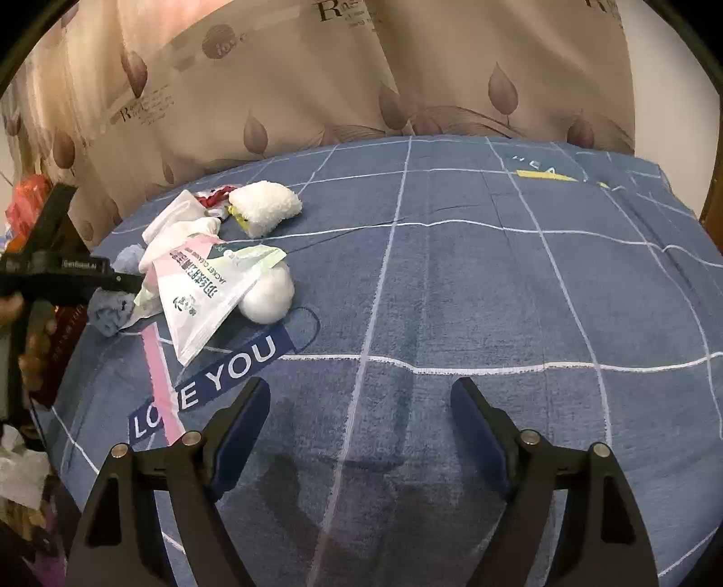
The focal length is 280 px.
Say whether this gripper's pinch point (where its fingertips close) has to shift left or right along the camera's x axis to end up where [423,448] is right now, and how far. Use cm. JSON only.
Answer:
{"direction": "right", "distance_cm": 2.6}

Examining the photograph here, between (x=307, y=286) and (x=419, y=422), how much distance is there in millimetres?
119

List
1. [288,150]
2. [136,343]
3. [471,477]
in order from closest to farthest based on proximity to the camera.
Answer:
[471,477] < [136,343] < [288,150]

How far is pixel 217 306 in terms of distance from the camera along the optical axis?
0.501 feet

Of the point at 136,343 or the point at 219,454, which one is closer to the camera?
the point at 219,454

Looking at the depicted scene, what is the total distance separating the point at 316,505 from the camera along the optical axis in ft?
0.315

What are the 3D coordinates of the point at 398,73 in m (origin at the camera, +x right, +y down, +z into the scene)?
(0.061, -0.360, 0.312)

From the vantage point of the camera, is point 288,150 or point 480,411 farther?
point 288,150

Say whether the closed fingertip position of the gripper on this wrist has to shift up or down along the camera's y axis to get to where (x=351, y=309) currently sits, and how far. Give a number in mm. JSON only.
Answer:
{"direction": "up", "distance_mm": 35}

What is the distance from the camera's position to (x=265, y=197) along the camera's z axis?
9.08 inches

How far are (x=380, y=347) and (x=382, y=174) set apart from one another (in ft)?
0.774

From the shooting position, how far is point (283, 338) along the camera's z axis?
16.4 cm

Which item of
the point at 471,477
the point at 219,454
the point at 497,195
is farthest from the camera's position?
the point at 497,195

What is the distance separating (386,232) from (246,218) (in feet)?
0.419

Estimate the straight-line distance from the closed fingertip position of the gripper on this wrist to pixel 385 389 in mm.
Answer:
12

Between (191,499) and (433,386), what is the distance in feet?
0.360

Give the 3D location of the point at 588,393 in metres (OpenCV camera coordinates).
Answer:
(0.113, 0.043, 0.098)

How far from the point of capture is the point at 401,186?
268 mm

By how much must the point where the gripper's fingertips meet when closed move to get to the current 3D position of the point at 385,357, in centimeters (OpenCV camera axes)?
(1.2, -1.1, 1.2)

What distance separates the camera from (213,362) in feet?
0.531

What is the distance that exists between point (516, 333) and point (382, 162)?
28.6cm

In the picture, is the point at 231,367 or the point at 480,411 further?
the point at 231,367

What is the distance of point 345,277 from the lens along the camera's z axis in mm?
189

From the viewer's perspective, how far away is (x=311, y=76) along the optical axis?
0.339 metres

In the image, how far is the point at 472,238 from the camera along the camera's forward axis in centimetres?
19.2

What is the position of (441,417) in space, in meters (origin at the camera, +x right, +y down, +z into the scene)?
(0.037, 0.049, 0.114)

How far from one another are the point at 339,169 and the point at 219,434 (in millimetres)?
348
